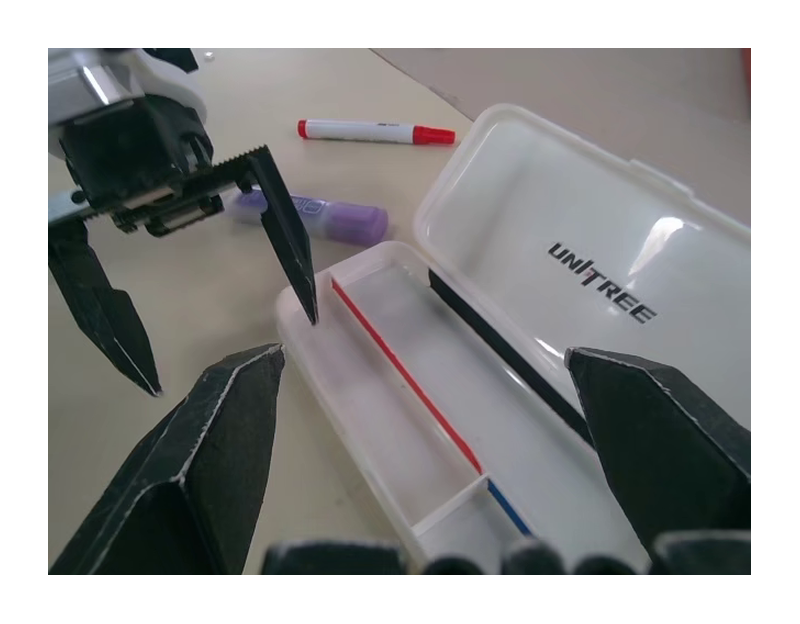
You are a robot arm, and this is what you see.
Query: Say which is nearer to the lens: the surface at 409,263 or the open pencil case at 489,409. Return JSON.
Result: {"estimate": "open pencil case at 489,409"}
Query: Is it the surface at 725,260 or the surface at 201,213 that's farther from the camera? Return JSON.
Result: {"estimate": "surface at 201,213"}
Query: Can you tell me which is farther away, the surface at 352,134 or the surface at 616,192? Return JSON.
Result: {"estimate": "surface at 352,134"}
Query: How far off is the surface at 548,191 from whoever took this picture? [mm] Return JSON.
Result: {"estimate_mm": 204}
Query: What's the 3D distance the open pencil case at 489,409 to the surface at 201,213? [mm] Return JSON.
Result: {"estimate_mm": 159}
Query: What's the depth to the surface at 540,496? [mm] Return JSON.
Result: {"estimate_mm": 172}
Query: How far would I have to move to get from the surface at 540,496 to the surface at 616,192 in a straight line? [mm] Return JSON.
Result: {"estimate_mm": 130}
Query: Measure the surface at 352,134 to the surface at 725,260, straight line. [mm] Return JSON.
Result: {"estimate_mm": 270}
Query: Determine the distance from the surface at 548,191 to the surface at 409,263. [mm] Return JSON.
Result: {"estimate_mm": 87}
